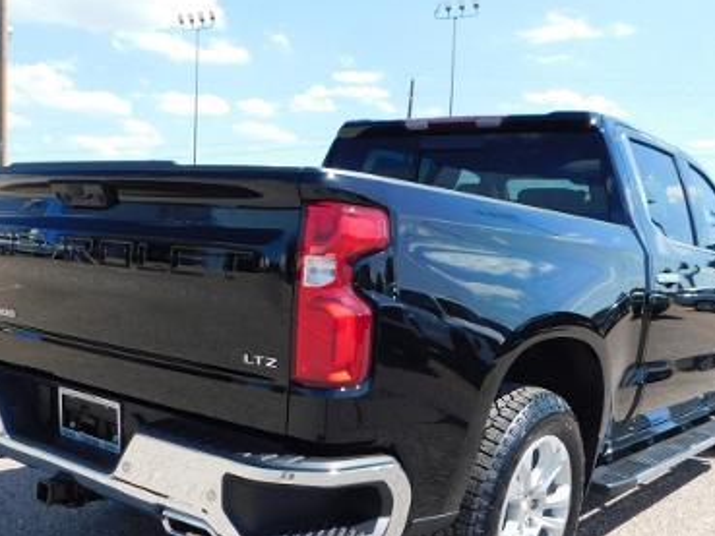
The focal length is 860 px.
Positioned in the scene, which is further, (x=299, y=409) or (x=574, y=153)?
(x=574, y=153)

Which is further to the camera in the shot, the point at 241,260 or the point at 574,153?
the point at 574,153

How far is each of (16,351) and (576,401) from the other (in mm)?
2137

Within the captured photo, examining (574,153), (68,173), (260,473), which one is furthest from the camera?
(574,153)

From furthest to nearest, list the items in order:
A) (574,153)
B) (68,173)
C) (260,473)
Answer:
(574,153) → (68,173) → (260,473)

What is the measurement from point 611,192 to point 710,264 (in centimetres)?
111

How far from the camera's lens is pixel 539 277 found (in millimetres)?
2855

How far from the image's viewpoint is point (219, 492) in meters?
2.23

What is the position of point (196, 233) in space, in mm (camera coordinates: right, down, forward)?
(-461, -98, 2468)

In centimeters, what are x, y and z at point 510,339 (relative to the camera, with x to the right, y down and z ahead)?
(48, 23, 268)

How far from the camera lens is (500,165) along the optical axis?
3.95m

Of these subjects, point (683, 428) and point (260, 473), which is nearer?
point (260, 473)

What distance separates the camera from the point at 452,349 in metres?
2.47

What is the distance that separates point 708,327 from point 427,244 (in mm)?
2602

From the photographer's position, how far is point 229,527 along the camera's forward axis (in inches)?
87.8

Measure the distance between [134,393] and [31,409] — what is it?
23.2 inches

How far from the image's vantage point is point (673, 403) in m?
4.21

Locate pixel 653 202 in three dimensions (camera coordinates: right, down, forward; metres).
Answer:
(1.40, -0.31, 4.07)

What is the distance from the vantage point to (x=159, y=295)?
2.56 metres

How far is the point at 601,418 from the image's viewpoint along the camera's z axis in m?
3.30

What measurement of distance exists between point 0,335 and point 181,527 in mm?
1252

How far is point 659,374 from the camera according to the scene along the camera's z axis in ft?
12.8

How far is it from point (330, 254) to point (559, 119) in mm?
1902
